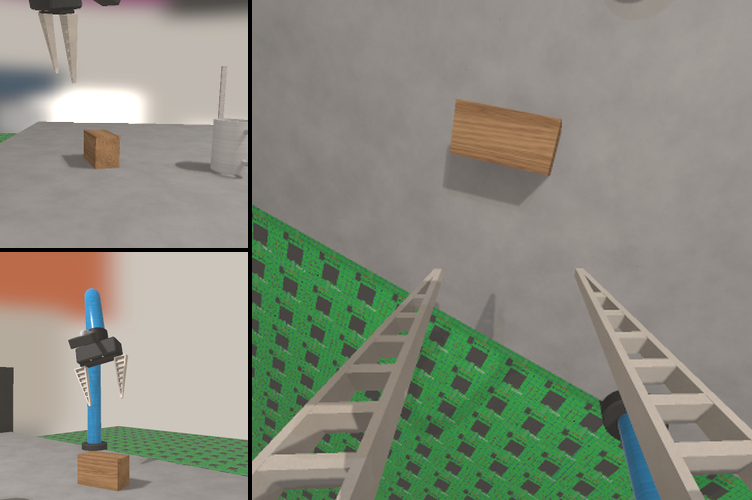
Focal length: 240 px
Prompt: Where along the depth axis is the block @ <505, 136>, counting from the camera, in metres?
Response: 0.232 metres

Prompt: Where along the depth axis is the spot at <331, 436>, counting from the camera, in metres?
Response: 1.706 metres

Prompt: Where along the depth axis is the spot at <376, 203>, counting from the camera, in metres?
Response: 0.362 metres

